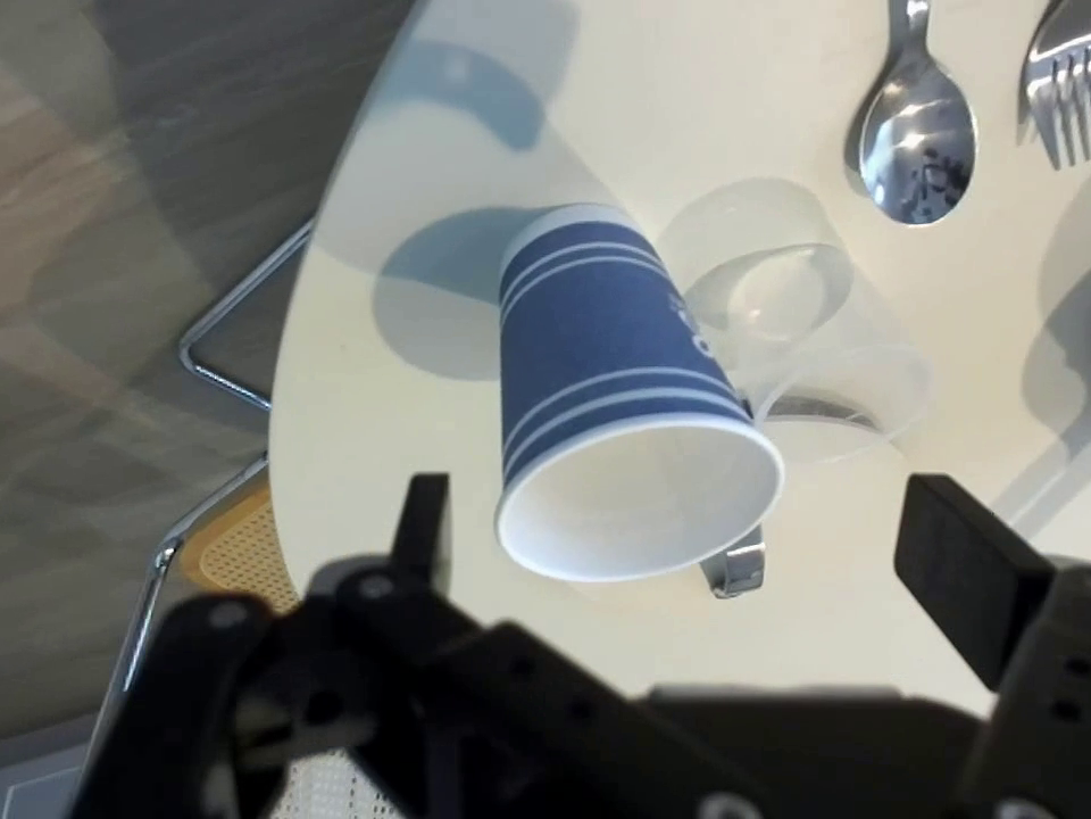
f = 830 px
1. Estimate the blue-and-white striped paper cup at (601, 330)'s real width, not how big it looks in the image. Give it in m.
0.074 m
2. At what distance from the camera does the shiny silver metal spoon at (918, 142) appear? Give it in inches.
11.3 in
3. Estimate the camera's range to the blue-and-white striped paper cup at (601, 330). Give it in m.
0.263 m
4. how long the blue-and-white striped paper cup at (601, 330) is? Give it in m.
0.125 m
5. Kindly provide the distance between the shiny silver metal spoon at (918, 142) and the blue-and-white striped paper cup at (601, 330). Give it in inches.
5.2 in
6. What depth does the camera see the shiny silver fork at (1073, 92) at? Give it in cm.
28.8 cm
